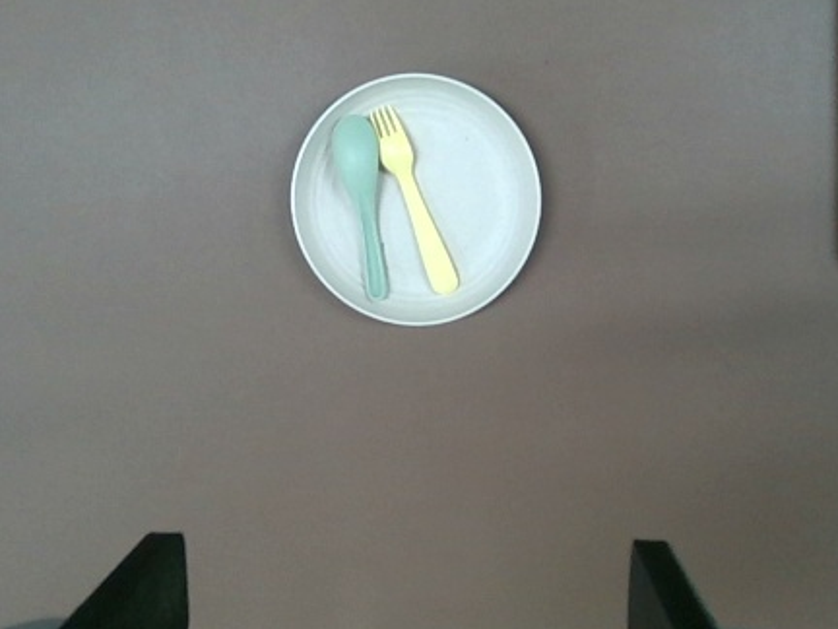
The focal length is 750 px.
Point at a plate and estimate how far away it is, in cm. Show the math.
Location: (489, 175)
Endpoints: (416, 74), (416, 327)
Size in pixels = 327 - 74 = 253 px
Physical size ≈ 20.4 cm
Distance from the camera = focal length * physical size / size in pixels = 750 * 20.4 / 253 = 60.5 cm
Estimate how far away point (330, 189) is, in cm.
61.9
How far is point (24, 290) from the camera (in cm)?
63.7
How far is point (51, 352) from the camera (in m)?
0.65
